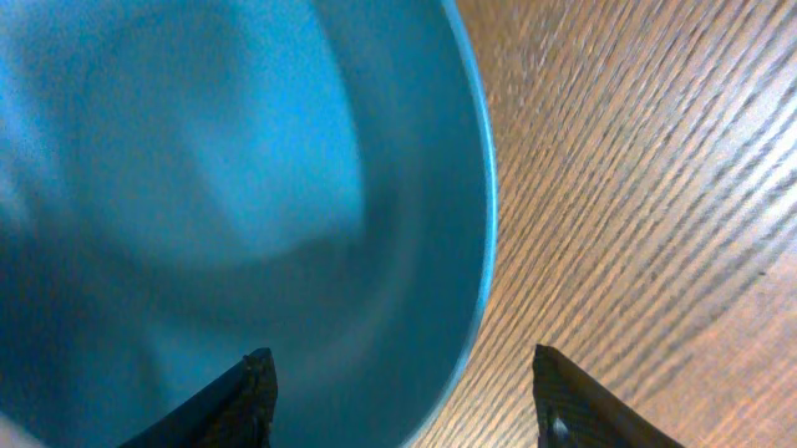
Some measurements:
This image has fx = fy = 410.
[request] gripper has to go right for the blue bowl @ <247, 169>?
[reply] No
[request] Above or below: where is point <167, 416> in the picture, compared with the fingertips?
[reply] Below
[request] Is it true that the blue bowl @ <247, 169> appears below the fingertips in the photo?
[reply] No
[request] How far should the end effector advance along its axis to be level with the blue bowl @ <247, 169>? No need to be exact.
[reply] 7 centimeters
